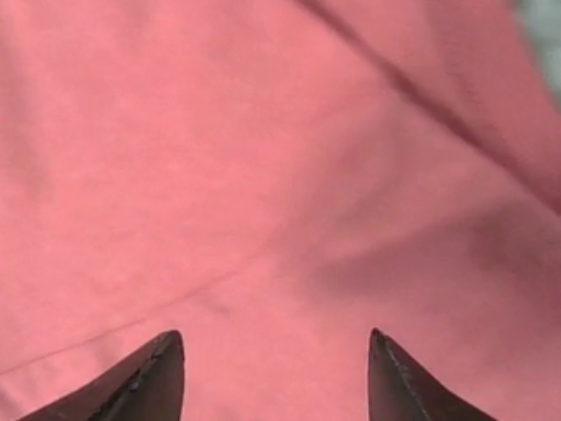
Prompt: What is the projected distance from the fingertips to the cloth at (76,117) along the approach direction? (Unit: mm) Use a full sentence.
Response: Moving straight along its axis, the tool tip reaches the level of the cloth at (76,117) after 90 millimeters.

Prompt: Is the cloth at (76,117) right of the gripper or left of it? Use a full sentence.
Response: To center on the cloth at (76,117), the arm must translate left.

